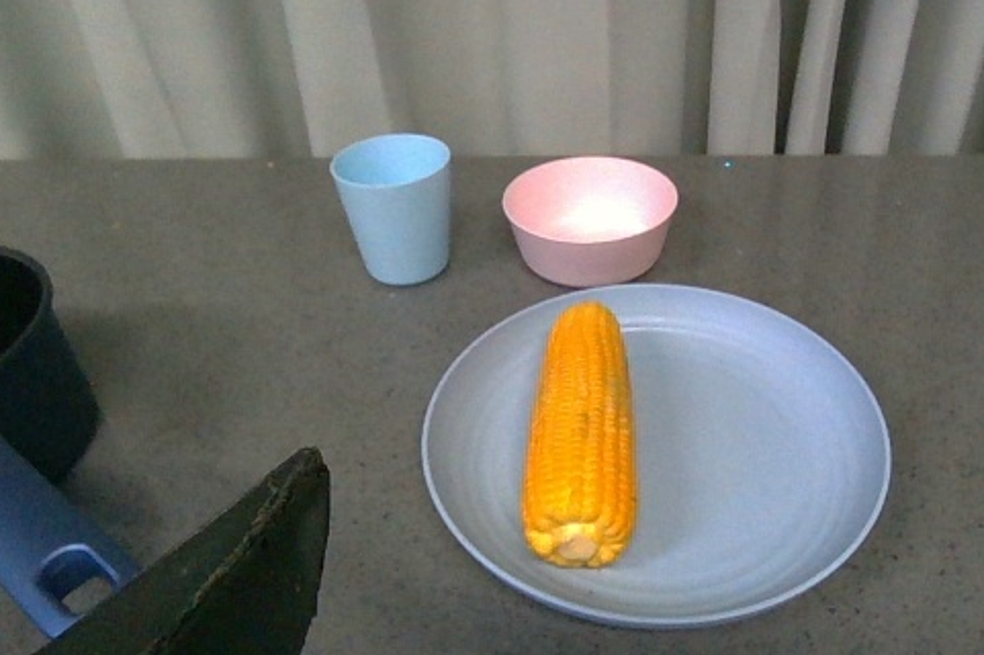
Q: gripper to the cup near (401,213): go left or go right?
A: left
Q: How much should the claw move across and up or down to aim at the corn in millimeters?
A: left 15 / down 172
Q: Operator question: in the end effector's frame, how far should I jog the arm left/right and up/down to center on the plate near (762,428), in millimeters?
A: right 77 / down 206
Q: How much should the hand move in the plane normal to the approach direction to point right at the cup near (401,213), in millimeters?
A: left 129 / down 146
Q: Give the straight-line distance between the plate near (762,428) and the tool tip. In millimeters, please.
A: 335
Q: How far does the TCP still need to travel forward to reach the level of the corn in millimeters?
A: 179
